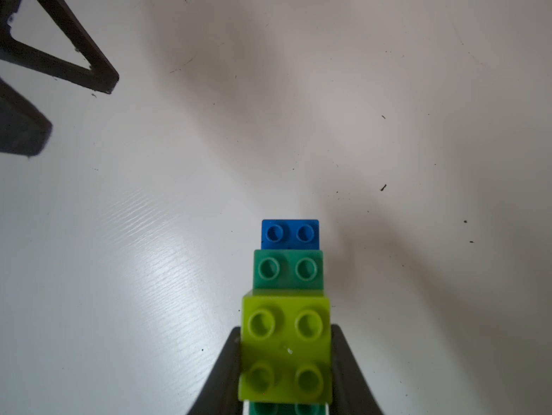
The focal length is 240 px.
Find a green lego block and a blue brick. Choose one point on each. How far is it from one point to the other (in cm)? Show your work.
Green lego block: at (287, 316), depth ≈ 8.3 cm
Blue brick: at (293, 234), depth ≈ 11.7 cm
Offset across the image ≈ 2.4 cm
Depth offset = 11.7 - 8.3 = 3.4 cm
Straight-line distance = √(offset across the image² + depth offset²) = √(2.4² + 3.4²) = 4.2 cm
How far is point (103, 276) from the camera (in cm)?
22.5
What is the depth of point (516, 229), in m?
0.214
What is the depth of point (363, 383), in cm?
6.8
